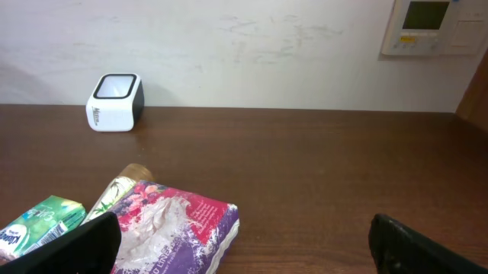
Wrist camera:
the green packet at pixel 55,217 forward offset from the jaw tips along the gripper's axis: 136 mm
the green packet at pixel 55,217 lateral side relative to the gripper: left
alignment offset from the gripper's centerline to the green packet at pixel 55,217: left by 207 mm, down by 123 mm
